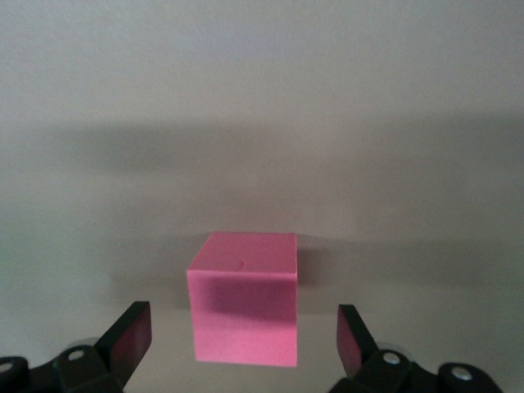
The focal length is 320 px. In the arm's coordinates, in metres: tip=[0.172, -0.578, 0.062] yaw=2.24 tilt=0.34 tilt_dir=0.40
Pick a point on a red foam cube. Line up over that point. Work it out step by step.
Red foam cube: pixel (242, 308)
Spot straight below the gripper: (245, 314)
Error right in the picture ~ -0.001 m
Error up in the picture ~ 0.003 m
Picture right, in the arm's axes = (cos(yaw), sin(yaw)) = (cos(2.24), sin(2.24)) = (-0.620, 0.784)
Picture up, in the arm's axes = (-sin(yaw), cos(yaw)) = (-0.784, -0.620)
Move = error right * picture right + error up * picture up = -0.001 * (-0.620, 0.784) + 0.003 * (-0.784, -0.620) = (-0.002, -0.003) m
Goal = tip + move = (0.172, -0.578) + (-0.002, -0.003) = (0.170, -0.581) m
Distance to move = sqrt((-0.002)**2 + (-0.003)**2) = 0.004 m
Lined up before moving (within 0.02 m)? 0.004 < 0.02, so yes
